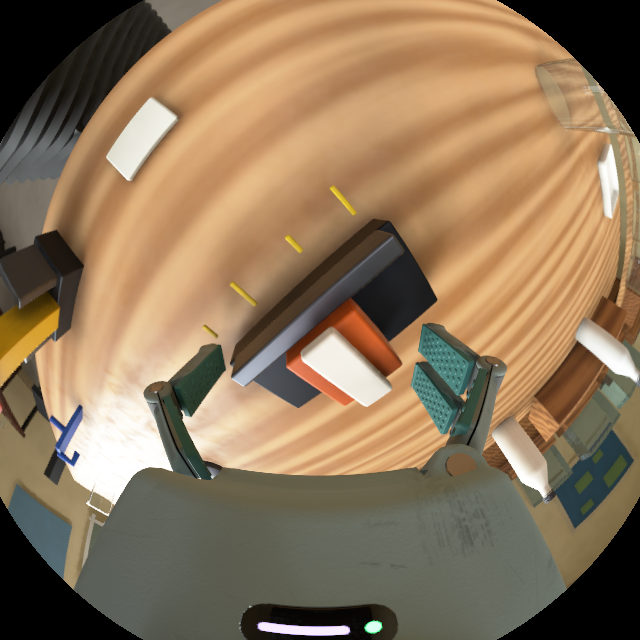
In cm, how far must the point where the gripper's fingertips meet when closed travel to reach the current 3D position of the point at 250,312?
6.4

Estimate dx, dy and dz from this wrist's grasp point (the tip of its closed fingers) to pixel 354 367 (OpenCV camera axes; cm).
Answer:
(1.6, 0.0, -2.6)

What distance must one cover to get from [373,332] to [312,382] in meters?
0.041

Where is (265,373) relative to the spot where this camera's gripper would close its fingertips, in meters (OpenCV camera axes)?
(-0.039, 0.015, 0.021)

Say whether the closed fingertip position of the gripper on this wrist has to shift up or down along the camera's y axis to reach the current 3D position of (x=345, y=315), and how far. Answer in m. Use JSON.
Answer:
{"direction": "up", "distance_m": 0.025}

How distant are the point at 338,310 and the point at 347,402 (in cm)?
5.8

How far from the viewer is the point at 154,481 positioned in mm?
25

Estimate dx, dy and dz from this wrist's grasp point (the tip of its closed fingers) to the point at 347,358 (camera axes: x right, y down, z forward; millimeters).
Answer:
(12, -5, -29)

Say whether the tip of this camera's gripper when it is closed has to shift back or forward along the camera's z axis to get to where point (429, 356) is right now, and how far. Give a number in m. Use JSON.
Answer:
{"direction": "back", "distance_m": 0.018}

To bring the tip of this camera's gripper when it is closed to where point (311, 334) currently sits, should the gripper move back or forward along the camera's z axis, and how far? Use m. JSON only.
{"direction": "back", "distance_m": 0.018}

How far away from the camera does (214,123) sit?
88 mm

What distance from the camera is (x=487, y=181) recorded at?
0.124 metres

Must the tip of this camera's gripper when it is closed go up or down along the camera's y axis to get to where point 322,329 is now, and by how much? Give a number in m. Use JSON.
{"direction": "up", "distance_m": 0.018}

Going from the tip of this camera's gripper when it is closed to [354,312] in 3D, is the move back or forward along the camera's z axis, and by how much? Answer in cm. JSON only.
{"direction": "back", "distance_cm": 3.1}

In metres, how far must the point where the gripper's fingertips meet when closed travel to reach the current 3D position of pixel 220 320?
0.082

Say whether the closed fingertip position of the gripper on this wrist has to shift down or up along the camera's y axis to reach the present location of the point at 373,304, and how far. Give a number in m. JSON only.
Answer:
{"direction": "up", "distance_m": 0.033}

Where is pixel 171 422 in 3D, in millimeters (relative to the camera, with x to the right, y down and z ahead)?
(-53, 37, 61)

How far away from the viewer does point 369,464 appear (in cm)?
30.9

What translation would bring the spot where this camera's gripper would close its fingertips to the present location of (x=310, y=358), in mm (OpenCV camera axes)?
(-4, -6, -32)

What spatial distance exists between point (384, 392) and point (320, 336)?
0.052 m
